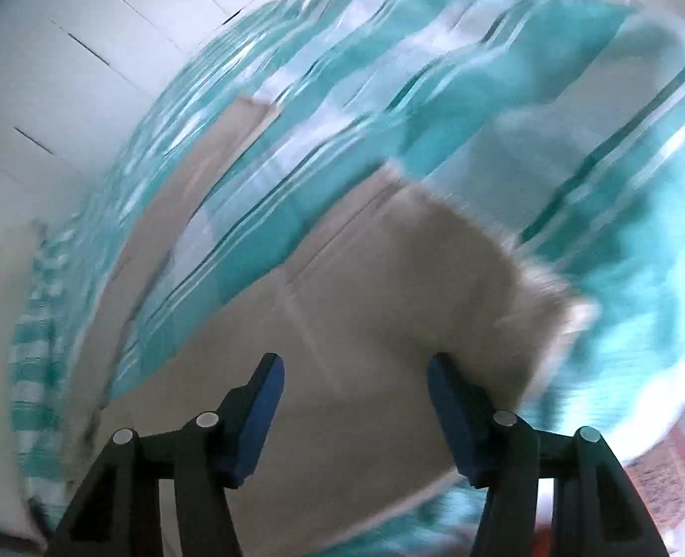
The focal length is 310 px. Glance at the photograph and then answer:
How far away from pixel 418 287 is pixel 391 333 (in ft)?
0.075

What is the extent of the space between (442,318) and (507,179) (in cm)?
8.0

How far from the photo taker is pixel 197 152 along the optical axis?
395 mm

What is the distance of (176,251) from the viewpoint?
1.024 ft

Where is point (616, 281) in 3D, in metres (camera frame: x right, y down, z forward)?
(0.118, 0.001, 0.092)

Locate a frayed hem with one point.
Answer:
[549,287]

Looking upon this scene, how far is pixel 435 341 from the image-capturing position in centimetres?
11.7

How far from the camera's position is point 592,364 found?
93 mm

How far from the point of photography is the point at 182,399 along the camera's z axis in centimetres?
20.3

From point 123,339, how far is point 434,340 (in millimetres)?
404

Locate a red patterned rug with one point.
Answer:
(668, 476)

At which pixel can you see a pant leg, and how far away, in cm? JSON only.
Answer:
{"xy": [400, 297], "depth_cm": 13.2}

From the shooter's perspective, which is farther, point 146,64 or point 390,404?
point 146,64

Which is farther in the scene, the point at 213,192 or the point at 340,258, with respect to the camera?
the point at 213,192

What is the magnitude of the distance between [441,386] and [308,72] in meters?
0.360

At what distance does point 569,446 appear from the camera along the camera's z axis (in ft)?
0.188

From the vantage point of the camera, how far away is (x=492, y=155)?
5.58 inches

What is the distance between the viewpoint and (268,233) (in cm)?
22.1

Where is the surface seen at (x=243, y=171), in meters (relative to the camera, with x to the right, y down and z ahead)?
(-0.103, -0.110, 0.290)

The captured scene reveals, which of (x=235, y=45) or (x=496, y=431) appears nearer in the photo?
(x=496, y=431)
